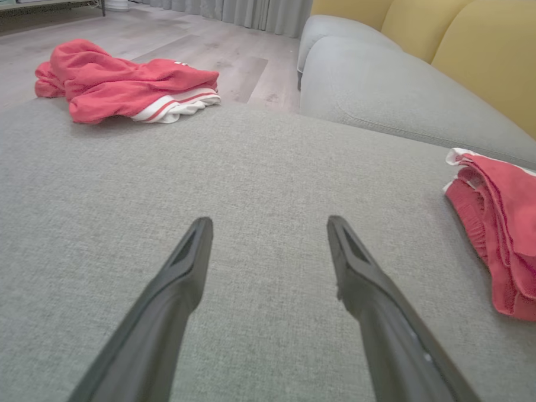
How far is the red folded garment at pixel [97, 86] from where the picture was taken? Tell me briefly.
About 30.8 centimeters from the camera.
